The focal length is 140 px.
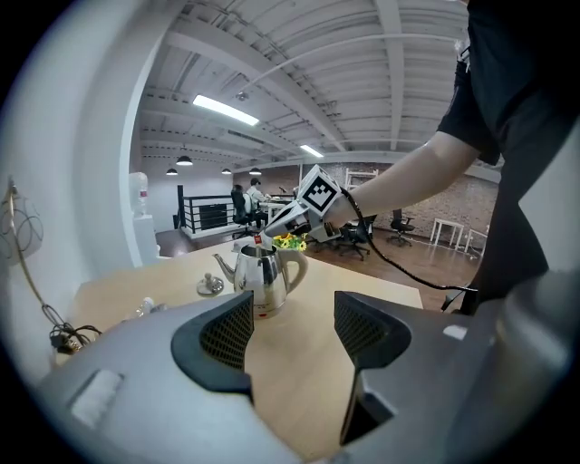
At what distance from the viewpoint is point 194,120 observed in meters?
2.197

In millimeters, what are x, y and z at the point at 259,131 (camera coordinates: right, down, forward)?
(-924, -2846, 3456)

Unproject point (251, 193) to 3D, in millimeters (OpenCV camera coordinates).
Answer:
(-843, -755, 2787)

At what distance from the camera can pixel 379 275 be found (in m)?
1.830

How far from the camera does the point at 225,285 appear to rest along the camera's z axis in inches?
17.09

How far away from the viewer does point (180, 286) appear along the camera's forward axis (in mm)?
384

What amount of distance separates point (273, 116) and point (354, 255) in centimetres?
372.9

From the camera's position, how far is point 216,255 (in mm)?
326

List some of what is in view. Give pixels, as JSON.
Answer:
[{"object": "tea bag", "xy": [256, 240]}]

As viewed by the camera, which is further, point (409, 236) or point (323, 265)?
point (409, 236)

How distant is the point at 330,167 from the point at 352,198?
530.7cm

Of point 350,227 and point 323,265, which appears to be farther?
point 350,227

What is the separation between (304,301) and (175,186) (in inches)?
248.07

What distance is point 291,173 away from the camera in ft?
17.668

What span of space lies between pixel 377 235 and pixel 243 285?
4553 mm

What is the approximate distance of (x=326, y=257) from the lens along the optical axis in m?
2.367

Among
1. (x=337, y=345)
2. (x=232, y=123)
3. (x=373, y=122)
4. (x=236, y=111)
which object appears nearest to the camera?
(x=337, y=345)

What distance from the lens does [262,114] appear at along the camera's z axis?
272.5 centimetres
